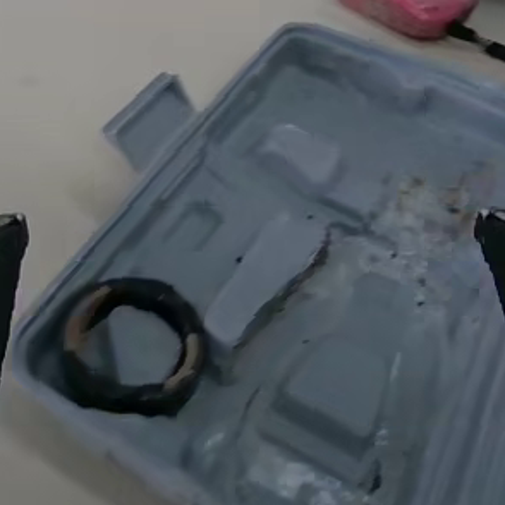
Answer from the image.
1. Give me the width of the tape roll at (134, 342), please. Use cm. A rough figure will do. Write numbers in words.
four centimetres
